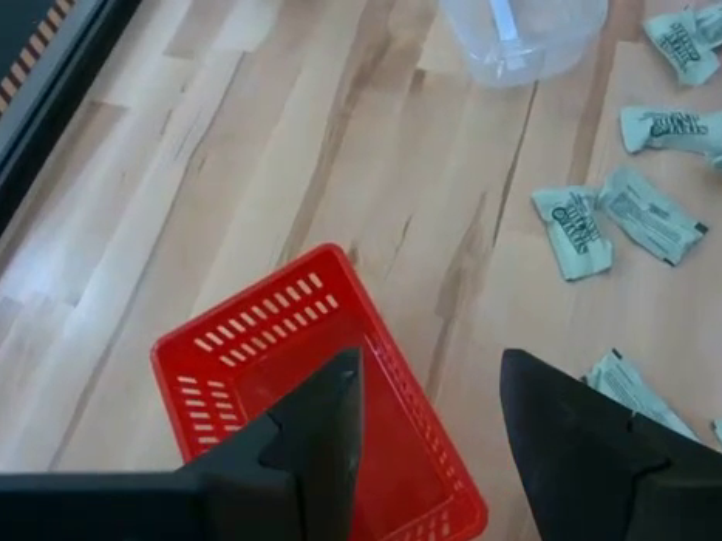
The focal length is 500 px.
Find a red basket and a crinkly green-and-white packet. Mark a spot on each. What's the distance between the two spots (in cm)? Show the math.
Red basket: pixel (234, 360), depth ≈ 29.3 cm
Crinkly green-and-white packet: pixel (659, 129), depth ≈ 30.3 cm
Gap in the image plane ≈ 29.1 cm
Depth gap = 30.3 - 29.3 = 1.0 cm
Distance = sqrt(gap in the image plane^2 + depth gap^2) = sqrt(29.1^2 + 1.0^2) = 29.1 cm
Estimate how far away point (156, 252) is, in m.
0.347
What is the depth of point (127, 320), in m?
0.332
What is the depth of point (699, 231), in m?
0.279
